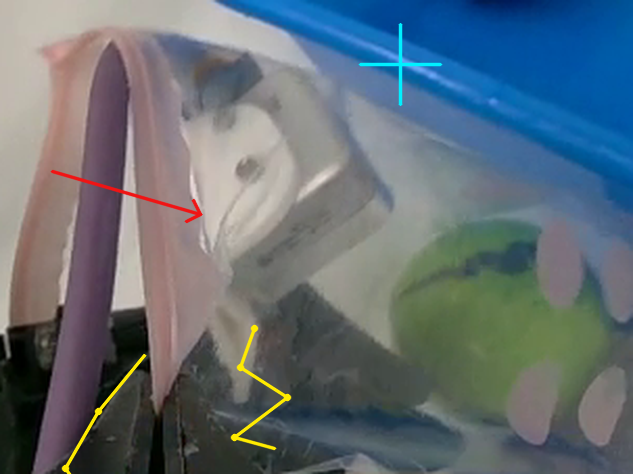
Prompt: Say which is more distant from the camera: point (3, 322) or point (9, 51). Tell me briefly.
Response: Point (9, 51) sits farther back.

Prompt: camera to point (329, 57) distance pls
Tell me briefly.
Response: 18.5 inches.

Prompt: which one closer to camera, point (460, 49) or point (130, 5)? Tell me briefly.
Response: Point (460, 49).

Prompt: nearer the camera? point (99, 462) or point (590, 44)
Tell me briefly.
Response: It looks like point (99, 462) is nearer.

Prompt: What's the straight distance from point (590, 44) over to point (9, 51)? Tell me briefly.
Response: That's roughly 16.8 inches.

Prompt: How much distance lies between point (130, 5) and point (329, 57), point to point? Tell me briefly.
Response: 8.6 inches

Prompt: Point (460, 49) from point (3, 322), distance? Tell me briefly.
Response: It's about 13.4 inches.

